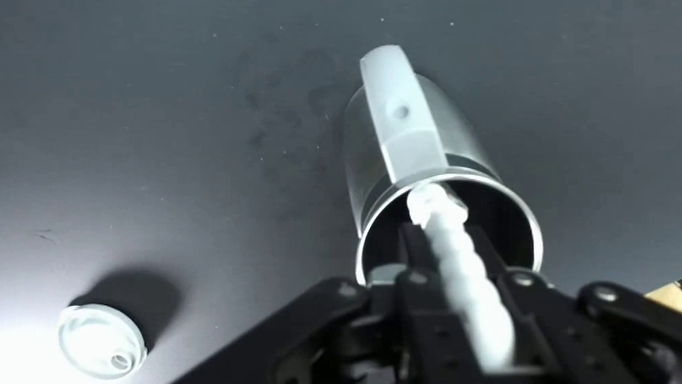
1. how far the lid at (x=98, y=340) from the spot at (x=563, y=87)
51.4 centimeters
2. How far back from the lens is the spot at (x=3, y=17)?
41.1 centimeters
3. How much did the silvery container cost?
I can't tell its price from the photo.
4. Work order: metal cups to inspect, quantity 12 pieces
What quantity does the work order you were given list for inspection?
12 pieces
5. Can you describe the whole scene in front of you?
I'm looking down at a dark, flat surface with a silvery, open-mouthed cylindrical container on it, and a long pale object in front of the container's opening. A small, round, whitish piece sits near the lower left corner, next to its shadow. Black mechanical parts, probably my gripper, reach in from the bottom edge.
6. Please compute the straight-line distance between the point at (x=466, y=274) and the spot at (x=404, y=240).
3.1 centimeters
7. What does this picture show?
It shows a silvery cylindrical container with a pale strip along its side on a dark surface, with black gripper parts in front and a small round whitish piece off to the left.
